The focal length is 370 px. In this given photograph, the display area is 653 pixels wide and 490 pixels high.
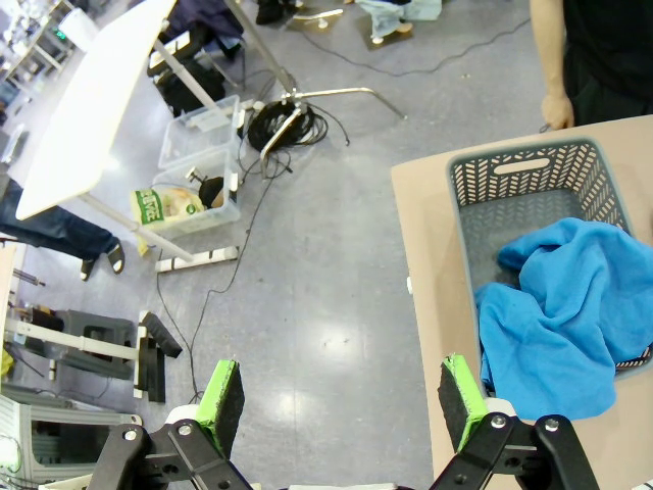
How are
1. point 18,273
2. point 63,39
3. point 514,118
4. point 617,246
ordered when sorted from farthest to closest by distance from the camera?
point 63,39, point 18,273, point 514,118, point 617,246

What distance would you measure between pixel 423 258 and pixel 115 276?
6.797 feet

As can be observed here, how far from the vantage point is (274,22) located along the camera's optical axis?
7.808ft

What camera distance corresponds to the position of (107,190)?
2405 millimetres

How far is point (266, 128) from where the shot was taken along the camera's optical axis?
192.8 cm

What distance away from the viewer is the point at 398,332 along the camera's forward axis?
1350 mm

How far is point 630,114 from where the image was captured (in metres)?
0.580

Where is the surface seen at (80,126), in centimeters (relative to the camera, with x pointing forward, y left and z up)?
(111.1, 92.2, 44.8)

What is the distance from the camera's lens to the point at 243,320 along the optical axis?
159.2 cm

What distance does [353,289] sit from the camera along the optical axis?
57.93 inches

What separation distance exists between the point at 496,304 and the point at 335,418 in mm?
1127

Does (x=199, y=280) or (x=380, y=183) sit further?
(x=199, y=280)

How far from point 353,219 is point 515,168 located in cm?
113.3

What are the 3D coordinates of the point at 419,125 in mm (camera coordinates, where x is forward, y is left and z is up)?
(1634, -431, 567)

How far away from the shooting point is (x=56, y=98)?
11.685ft

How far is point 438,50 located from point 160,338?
207.8 cm

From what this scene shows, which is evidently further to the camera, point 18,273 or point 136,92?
point 136,92

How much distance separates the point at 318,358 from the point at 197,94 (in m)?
1.599

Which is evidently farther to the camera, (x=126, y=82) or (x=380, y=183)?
(x=380, y=183)

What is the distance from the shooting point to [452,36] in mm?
1767

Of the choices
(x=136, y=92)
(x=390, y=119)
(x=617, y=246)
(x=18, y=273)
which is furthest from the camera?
(x=136, y=92)

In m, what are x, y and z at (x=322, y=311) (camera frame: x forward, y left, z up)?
(1.484, 0.019, -0.265)

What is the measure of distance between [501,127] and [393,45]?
0.835 m
